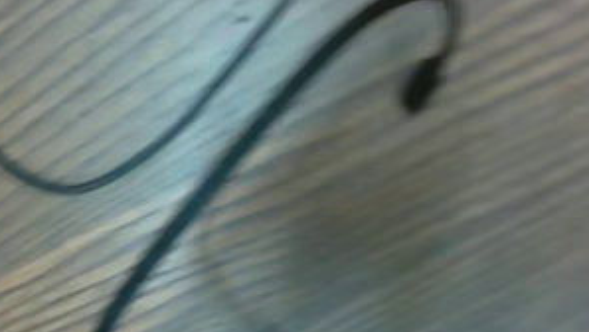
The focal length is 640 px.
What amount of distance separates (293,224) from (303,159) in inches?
1.09

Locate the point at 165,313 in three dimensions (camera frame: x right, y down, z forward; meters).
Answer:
(-0.057, 0.065, 0.276)

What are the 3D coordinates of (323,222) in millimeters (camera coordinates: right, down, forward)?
(11, 24, 273)

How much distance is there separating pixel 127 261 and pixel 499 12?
0.591 feet

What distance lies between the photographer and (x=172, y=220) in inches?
10.72

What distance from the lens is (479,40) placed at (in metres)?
0.267

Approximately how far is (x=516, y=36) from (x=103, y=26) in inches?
6.44

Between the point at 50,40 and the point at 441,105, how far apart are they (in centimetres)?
16.4

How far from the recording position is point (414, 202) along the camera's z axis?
0.892 feet

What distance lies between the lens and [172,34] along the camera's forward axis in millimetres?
266

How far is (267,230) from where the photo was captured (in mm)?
273

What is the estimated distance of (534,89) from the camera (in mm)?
268

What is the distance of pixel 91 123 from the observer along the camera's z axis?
269 mm

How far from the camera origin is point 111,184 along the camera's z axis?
27.1 cm

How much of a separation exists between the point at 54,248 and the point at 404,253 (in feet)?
0.497

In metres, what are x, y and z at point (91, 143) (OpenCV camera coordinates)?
(-0.088, -0.010, 0.269)

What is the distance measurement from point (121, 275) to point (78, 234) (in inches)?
1.05

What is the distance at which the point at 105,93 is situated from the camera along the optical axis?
0.268 meters
